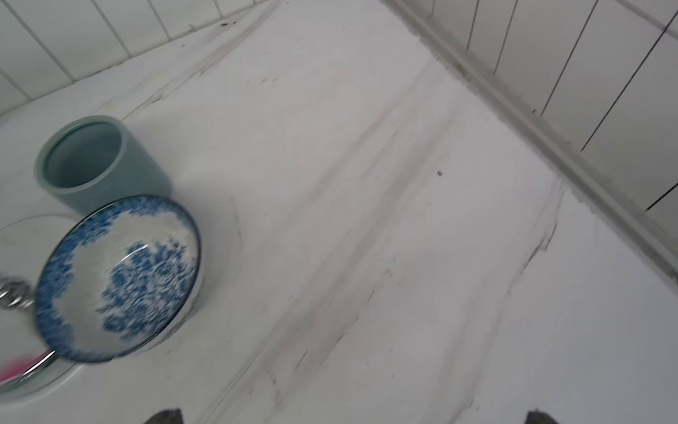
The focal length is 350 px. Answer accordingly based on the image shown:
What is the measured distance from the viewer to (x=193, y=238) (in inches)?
11.49

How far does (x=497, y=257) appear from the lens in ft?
0.89

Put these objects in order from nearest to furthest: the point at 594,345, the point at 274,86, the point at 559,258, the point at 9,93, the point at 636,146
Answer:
1. the point at 594,345
2. the point at 559,258
3. the point at 636,146
4. the point at 274,86
5. the point at 9,93

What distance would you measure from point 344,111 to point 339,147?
47 millimetres

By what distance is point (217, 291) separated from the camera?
299 millimetres

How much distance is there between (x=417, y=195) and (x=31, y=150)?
0.44 metres

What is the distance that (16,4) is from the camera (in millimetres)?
423

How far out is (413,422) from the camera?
0.23 m

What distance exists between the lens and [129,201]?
299 millimetres

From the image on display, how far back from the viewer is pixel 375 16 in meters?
0.45

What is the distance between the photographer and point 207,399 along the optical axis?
0.26 meters

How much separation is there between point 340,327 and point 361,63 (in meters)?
0.28

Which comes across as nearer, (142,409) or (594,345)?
(594,345)

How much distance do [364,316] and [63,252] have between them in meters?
0.25

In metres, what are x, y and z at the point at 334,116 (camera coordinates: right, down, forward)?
(-0.004, -0.094, 0.378)

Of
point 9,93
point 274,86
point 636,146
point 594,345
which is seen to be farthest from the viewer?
point 9,93

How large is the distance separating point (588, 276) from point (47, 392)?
0.43 meters

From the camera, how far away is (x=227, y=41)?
0.47m

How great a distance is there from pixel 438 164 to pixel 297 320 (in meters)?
0.18

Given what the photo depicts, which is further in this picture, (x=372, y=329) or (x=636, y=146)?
(x=636, y=146)

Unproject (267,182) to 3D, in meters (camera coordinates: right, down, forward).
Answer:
(-0.069, -0.026, 0.348)

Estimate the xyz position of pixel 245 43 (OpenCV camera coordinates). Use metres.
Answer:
(-0.118, -0.199, 0.464)

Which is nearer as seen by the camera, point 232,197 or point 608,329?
point 608,329
